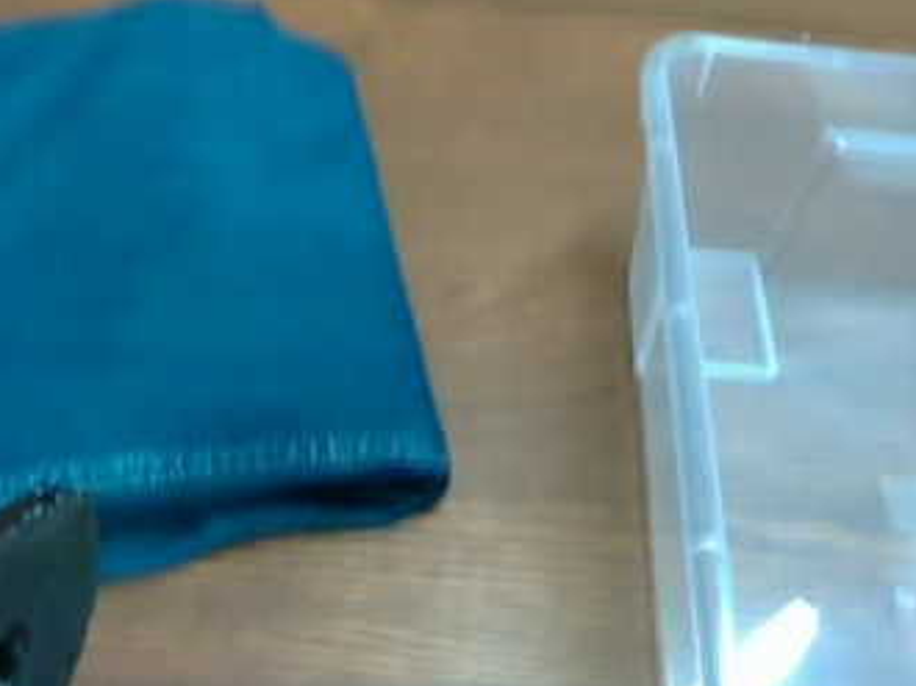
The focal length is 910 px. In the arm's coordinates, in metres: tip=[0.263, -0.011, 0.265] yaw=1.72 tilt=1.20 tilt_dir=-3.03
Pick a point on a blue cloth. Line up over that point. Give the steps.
Blue cloth: pixel (142, 345)
Where the gripper would land: below the image
Error right in the image ~ -0.128 m
Error up in the image ~ 0.166 m
Image right, in the arm's axes = (cos(yaw), sin(yaw)) = (cos(1.72), sin(1.72)) = (-0.149, 0.989)
Image up, in the arm's axes = (-sin(yaw), cos(yaw)) = (-0.989, -0.149)
Move = error right * image right + error up * image up = -0.128 * (-0.149, 0.989) + 0.166 * (-0.989, -0.149) = (-0.145, -0.151) m
New position = tip + move = (0.263, -0.011) + (-0.145, -0.151) = (0.118, -0.162) m
Distance to move = sqrt((-0.145)**2 + (-0.151)**2) = 0.209 m
Already lined up (within 0.02 m)? 0.209 >= 0.02, so no
